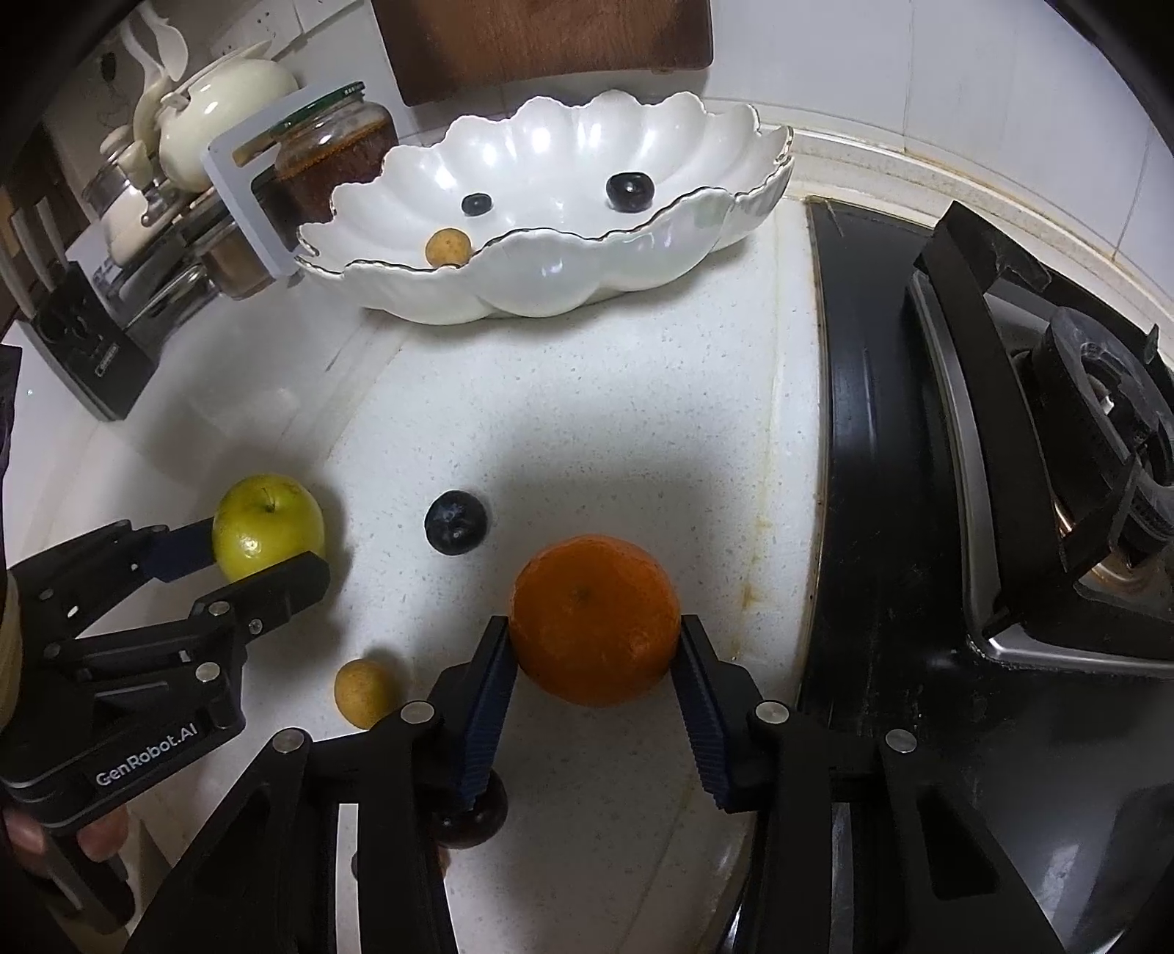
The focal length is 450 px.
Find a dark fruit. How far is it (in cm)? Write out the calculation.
Location: (454, 521)
Edges: (432, 546), (479, 500)
Size in the image = sqrt((479 - 432)^2 + (546 - 500)^2) = 66 px
Actual size: about 2.2 cm
Depth = focal length * actual size / size in the image = 450 * 2.2 / 66 = 15.0 cm
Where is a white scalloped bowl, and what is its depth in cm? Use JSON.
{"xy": [552, 246], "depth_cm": 12.5}
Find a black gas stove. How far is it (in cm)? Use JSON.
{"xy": [935, 442], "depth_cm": 13.8}
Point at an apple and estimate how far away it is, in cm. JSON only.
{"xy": [266, 521], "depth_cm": 12.5}
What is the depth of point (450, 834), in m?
0.091
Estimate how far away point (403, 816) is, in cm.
5.1
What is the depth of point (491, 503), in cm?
15.9
